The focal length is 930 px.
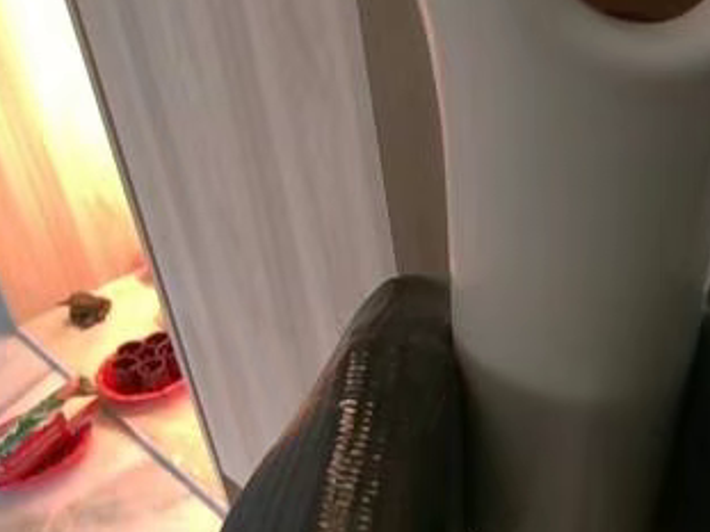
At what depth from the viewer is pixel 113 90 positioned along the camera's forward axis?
2.769 feet

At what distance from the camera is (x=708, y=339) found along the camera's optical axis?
0.250 feet

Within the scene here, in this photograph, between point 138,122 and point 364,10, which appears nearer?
point 364,10

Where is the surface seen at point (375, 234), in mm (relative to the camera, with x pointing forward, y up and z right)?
(616, 21, 15)

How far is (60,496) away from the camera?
127.1cm

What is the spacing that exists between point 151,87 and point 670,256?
29.65 inches

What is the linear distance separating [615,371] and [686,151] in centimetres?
1.9

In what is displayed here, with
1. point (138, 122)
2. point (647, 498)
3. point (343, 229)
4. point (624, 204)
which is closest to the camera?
point (624, 204)

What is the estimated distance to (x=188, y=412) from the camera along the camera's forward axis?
1346 mm

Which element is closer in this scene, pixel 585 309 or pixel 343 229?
pixel 585 309

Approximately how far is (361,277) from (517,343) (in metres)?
0.585

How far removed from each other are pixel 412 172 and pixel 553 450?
52.5 cm

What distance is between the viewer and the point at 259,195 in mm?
724

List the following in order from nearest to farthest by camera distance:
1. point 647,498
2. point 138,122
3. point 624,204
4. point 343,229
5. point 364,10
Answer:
point 624,204
point 647,498
point 364,10
point 343,229
point 138,122

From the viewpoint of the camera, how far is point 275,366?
0.853 m

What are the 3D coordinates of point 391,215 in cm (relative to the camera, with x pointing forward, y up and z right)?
(59.6, 3.2, 2.5)

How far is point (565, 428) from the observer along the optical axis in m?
0.074

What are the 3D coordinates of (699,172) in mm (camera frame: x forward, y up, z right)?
(63, 7, 24)

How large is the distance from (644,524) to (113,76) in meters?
0.801

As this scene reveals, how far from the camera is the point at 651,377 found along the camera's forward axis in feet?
0.237

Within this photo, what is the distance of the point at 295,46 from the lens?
586mm

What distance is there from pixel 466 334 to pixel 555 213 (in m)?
0.015
